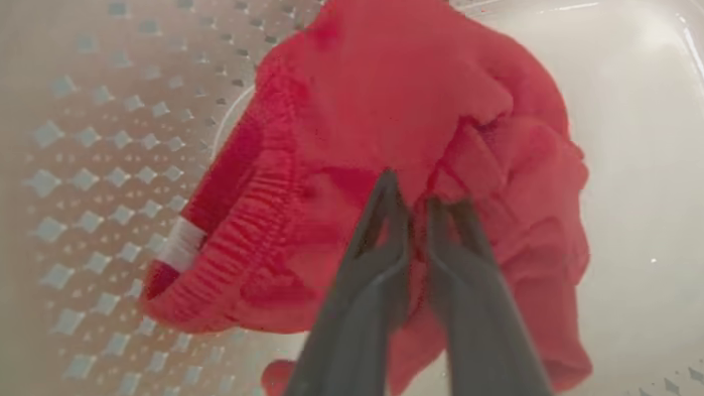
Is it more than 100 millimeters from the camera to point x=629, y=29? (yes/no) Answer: yes
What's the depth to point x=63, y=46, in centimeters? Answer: The camera is 13.8 centimeters from point x=63, y=46.
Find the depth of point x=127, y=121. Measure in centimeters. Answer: 16.7 centimeters or so.
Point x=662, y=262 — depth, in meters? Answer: That's 0.233 meters.
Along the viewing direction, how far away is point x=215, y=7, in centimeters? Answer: 16.6 centimeters or so.
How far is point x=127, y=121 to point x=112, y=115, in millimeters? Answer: About 7 millimeters apart.
